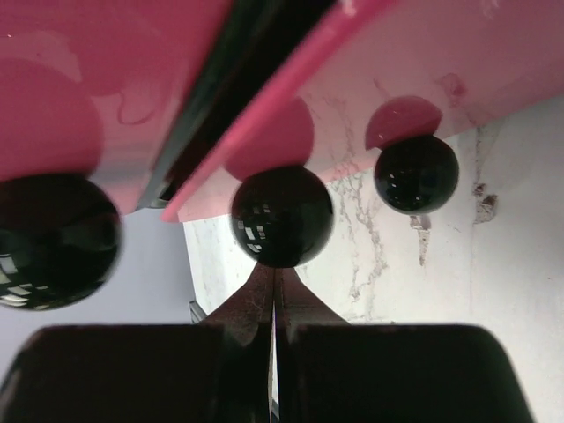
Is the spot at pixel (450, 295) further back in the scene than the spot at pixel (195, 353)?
yes

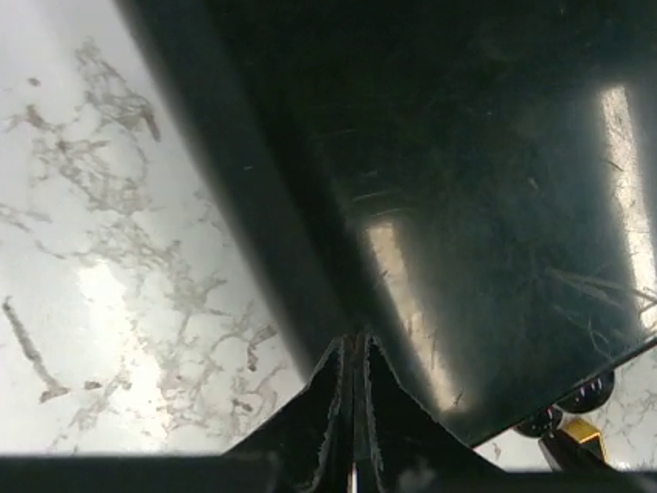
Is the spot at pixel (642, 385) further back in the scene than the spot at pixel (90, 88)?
yes

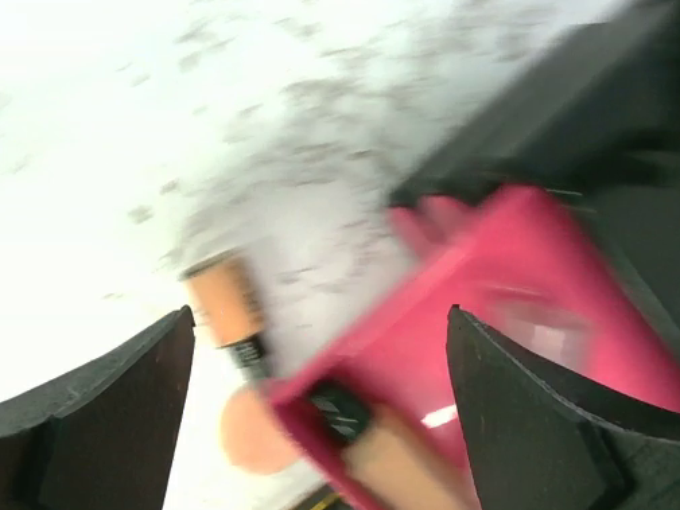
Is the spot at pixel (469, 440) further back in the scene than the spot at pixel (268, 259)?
no

